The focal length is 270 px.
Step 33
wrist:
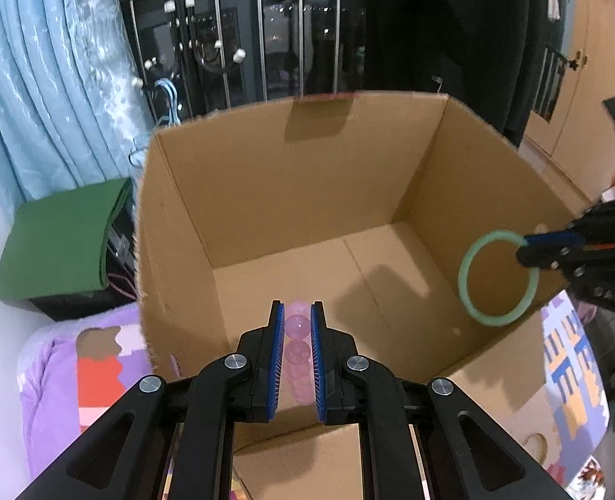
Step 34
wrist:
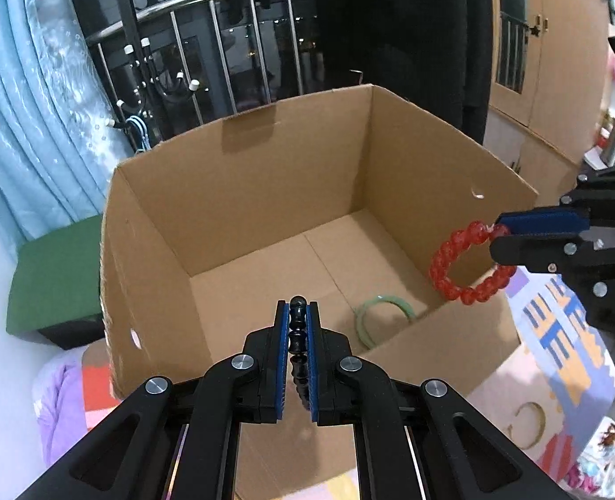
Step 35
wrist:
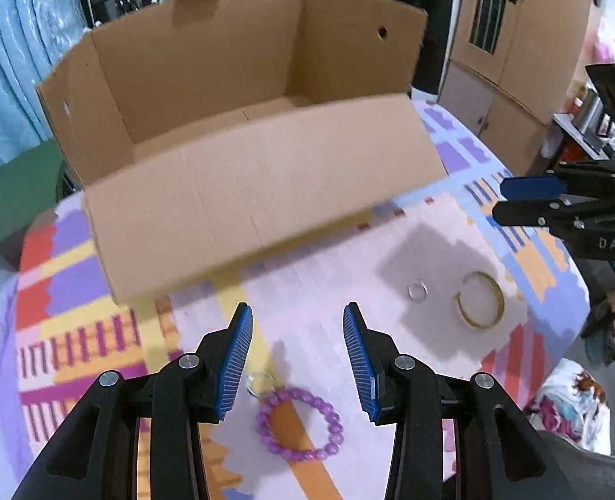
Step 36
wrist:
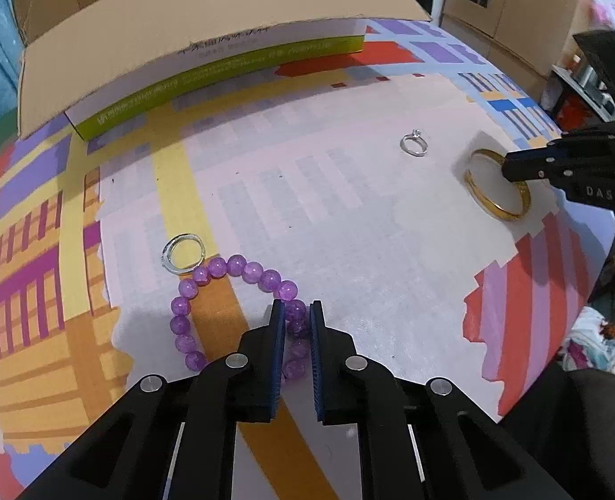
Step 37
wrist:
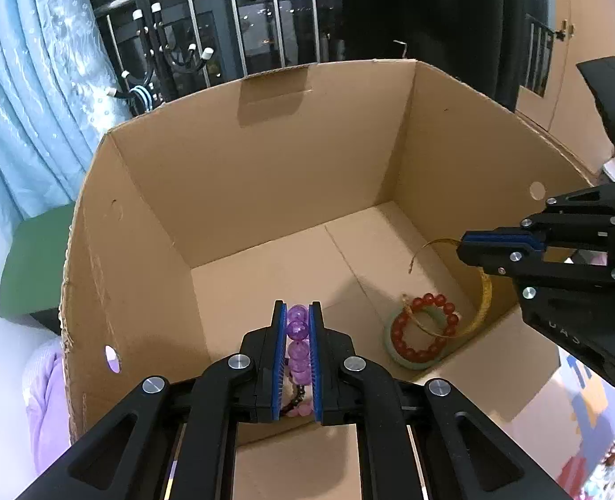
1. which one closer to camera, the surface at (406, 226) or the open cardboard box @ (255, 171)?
The open cardboard box @ (255, 171).
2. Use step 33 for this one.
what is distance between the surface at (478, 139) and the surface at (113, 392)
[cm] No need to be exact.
51 centimetres.
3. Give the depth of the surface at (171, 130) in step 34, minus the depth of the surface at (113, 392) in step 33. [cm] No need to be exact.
26 centimetres.
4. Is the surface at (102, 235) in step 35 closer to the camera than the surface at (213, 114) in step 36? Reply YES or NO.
YES.
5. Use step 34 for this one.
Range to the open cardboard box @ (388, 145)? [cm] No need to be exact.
31 centimetres.
